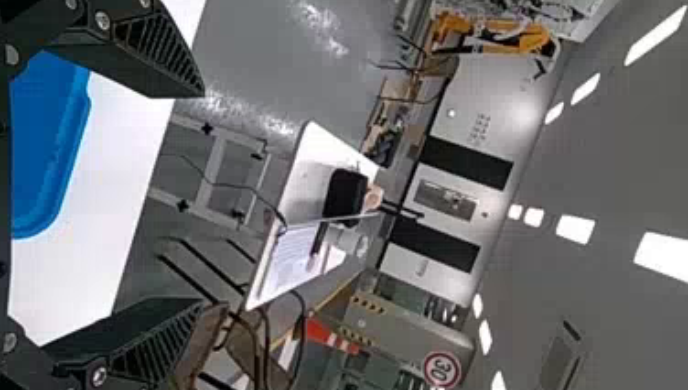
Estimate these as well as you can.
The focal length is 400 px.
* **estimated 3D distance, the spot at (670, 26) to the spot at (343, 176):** 4.85 m.
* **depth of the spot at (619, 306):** 3.22 m.
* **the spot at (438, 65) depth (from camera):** 4.24 m.
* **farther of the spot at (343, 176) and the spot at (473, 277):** The spot at (473, 277).
